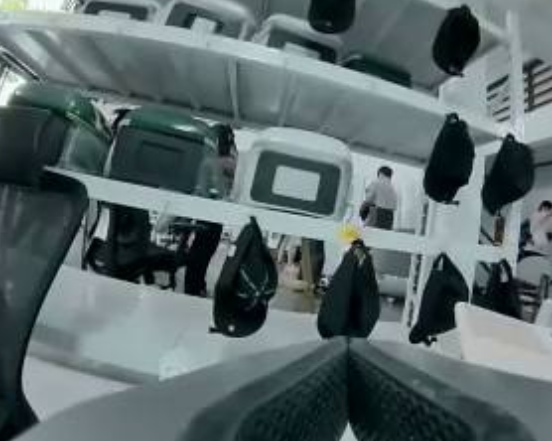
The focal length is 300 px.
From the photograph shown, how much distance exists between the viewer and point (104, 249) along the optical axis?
4.914 ft

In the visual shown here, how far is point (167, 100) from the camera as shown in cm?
127.4

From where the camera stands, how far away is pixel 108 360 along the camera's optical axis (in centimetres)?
68.9

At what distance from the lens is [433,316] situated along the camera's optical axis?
672 millimetres

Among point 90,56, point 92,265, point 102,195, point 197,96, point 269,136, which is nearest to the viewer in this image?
point 102,195

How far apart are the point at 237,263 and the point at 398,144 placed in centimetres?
91.1

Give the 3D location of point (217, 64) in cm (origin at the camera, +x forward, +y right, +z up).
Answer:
(81.9, -18.3, 44.7)

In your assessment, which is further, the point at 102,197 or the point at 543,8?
the point at 543,8

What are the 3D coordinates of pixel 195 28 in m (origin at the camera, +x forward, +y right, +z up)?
(0.825, -0.266, 0.575)

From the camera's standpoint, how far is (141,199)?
69.2cm

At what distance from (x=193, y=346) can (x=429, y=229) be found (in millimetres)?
1161

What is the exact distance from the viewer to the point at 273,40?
855 mm

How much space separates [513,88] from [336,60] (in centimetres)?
67.1

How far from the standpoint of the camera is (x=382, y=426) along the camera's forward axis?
3.37 inches

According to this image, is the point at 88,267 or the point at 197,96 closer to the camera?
the point at 197,96

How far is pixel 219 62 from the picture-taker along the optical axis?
808 millimetres

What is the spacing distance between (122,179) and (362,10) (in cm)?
100.7

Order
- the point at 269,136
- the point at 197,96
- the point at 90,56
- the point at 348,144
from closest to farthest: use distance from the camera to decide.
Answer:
1. the point at 269,136
2. the point at 90,56
3. the point at 197,96
4. the point at 348,144

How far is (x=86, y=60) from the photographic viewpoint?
94.9 centimetres

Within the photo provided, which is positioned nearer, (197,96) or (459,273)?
(459,273)

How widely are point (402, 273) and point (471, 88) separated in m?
1.05

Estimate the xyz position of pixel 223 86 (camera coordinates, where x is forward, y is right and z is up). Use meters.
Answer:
(0.989, -0.192, 0.456)

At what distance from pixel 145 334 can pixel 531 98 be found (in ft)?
16.31
